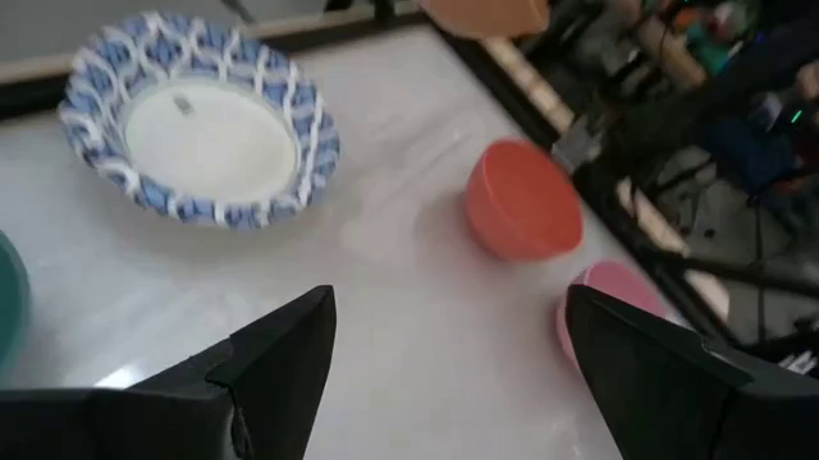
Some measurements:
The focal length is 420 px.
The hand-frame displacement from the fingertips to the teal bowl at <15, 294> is 206 mm left, 42 mm down and 82 mm forward.
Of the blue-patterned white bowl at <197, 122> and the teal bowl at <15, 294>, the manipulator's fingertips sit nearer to the teal bowl.
